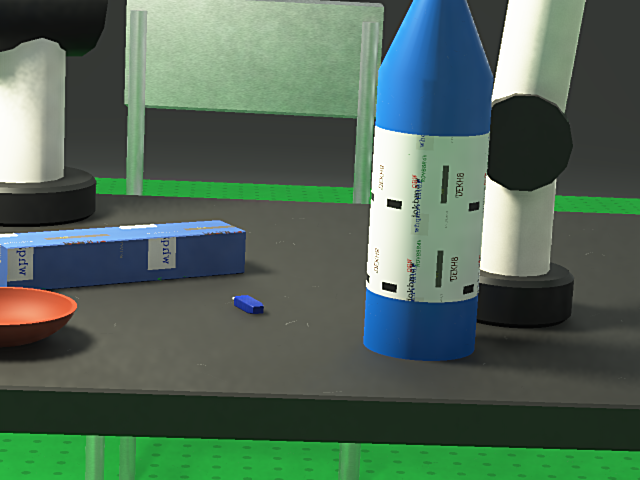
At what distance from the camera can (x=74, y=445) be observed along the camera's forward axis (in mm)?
3013

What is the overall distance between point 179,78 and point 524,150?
1591mm

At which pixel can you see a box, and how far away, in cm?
[120, 255], 123.8 cm

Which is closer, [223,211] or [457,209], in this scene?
[457,209]

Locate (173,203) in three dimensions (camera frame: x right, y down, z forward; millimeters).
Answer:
(-142, -35, 1574)

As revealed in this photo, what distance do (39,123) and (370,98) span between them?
4.185ft

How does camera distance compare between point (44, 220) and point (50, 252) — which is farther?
point (44, 220)

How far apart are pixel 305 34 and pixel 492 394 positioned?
171.3 centimetres

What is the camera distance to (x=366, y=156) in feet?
8.820

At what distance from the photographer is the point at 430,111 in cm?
104.2

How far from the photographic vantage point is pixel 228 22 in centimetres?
266.0

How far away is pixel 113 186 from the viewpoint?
5644 millimetres

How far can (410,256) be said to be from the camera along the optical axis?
3.487 feet

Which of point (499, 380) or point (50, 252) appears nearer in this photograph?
point (499, 380)

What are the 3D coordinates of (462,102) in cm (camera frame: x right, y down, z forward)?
(9.1, -8.8, 104.3)

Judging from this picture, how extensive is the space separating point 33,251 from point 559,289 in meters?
0.387

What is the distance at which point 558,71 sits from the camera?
115.1 centimetres

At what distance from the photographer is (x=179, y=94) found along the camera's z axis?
268.6 cm
